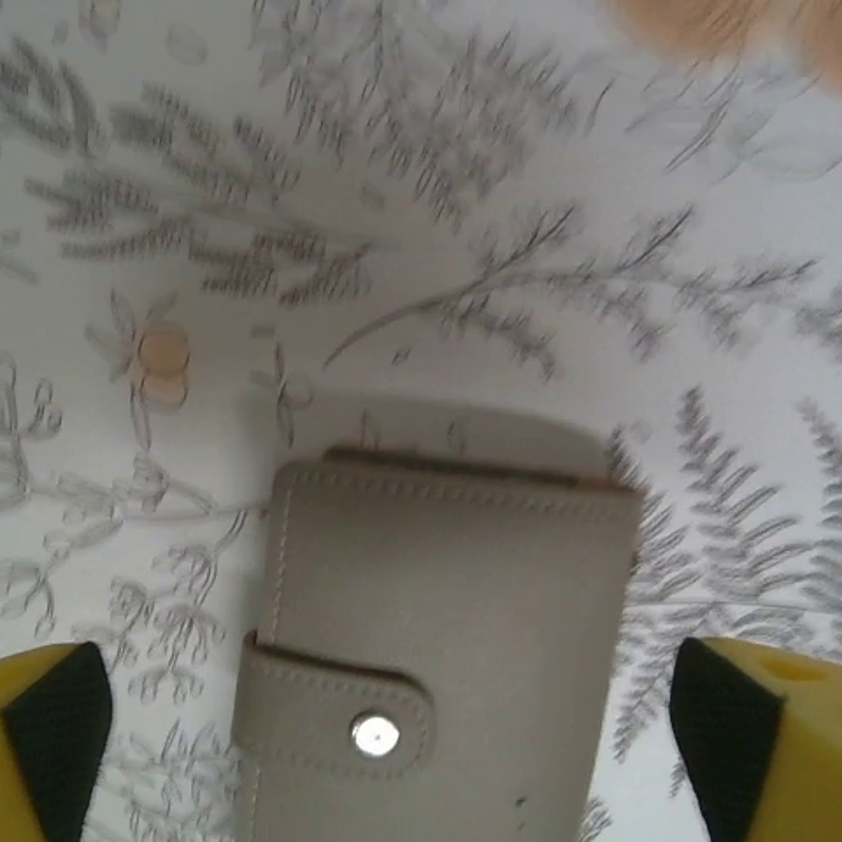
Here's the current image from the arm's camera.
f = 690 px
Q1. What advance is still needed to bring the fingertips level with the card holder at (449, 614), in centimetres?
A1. 3.4 cm

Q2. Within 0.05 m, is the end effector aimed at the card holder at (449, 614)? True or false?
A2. true

